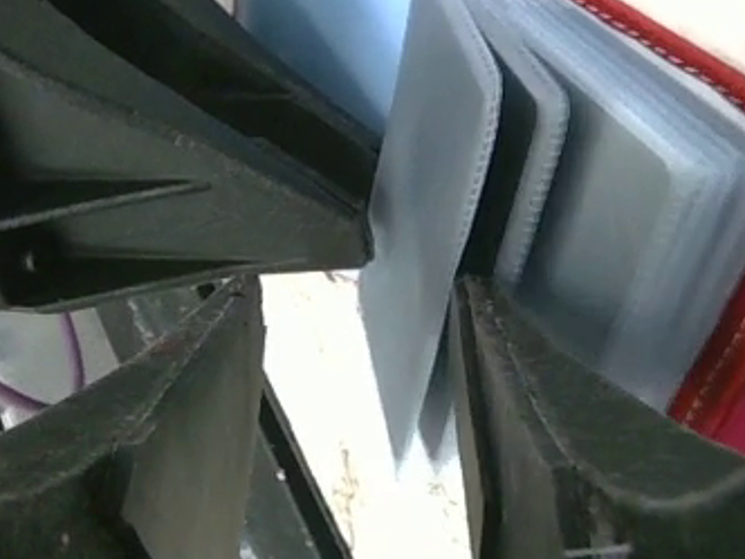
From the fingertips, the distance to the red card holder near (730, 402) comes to 0.062 metres.
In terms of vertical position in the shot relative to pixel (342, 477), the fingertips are further up.
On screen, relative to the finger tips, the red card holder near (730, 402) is lower.
